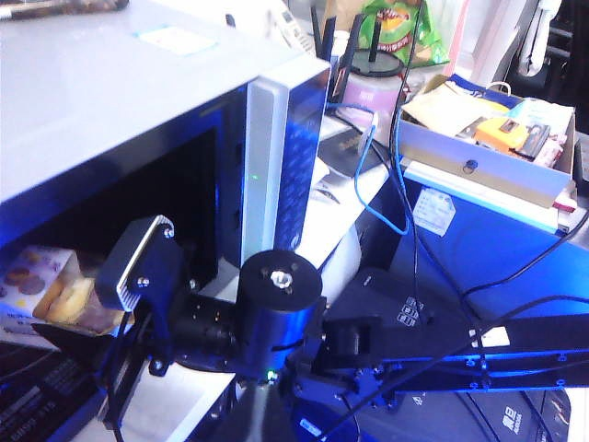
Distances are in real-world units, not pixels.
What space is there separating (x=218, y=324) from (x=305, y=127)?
7.83 inches

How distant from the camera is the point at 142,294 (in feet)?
0.907

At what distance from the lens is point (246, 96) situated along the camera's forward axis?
35.5 centimetres

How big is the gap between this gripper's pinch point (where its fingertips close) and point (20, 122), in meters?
0.243

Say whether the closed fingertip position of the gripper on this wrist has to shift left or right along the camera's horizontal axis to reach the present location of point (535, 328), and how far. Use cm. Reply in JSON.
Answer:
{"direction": "right", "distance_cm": 18.7}

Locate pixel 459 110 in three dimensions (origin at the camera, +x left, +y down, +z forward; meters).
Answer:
(-0.299, -0.213, 0.796)

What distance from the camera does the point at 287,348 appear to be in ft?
1.003

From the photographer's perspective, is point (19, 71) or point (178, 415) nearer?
point (19, 71)

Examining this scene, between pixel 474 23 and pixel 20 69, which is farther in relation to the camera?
pixel 474 23

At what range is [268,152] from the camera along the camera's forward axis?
15.12 inches

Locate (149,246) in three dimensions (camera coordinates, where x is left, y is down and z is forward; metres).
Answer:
(0.102, 0.016, 0.280)

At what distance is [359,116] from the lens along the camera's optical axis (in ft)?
2.675

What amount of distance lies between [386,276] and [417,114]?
0.343 m

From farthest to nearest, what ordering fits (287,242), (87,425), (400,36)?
1. (400,36)
2. (287,242)
3. (87,425)

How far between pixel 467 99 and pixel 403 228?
0.282m

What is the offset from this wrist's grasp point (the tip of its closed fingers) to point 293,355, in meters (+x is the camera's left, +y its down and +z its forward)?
(-0.002, 0.063, 0.220)

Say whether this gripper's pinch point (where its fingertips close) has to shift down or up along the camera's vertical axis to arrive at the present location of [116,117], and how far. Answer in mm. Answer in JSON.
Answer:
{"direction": "up", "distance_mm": 106}

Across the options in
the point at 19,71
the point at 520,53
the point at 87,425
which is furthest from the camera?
the point at 520,53

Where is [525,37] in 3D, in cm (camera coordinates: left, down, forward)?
(-108.3, -89.9, 204.0)

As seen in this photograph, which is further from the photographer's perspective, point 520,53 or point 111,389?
point 520,53

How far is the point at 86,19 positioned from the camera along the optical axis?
15.12 inches

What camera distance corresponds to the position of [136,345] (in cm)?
32.2

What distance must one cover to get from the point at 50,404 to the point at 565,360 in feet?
1.305

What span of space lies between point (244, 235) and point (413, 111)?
1.533 ft

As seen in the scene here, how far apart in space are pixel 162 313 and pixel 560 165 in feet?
2.381

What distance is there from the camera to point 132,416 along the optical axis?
0.392 meters

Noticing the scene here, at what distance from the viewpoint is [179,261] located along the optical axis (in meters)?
0.320
